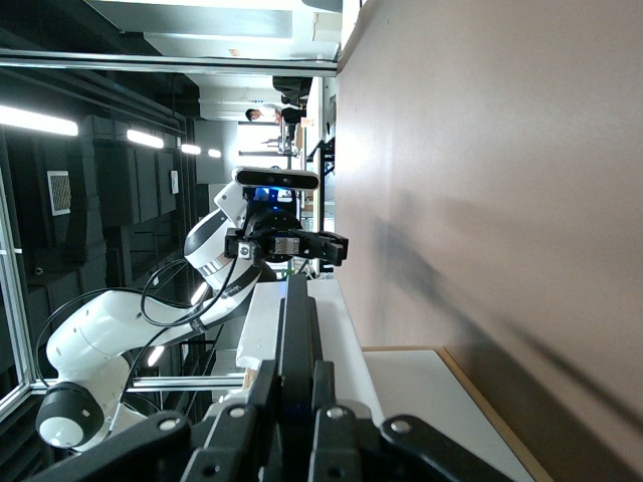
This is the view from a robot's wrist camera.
Looking at this photo, is the surface at (x=573, y=369) or the surface at (x=425, y=388) farther from where the picture was taken?
The surface at (x=425, y=388)
Work out how far the surface at (x=474, y=359) is from the camera's viewpoint. Measure in cm.
Approx. 36 centimetres
So how far away from us is the surface at (x=397, y=310) in this picture in cm?
Approx. 62 centimetres
How far away from the viewer does the surface at (x=611, y=385) sit in cm?
Approx. 20 centimetres
Now find how far the surface at (x=425, y=388) is from the surface at (x=397, y=310). Measure in cm.
Approx. 27 centimetres
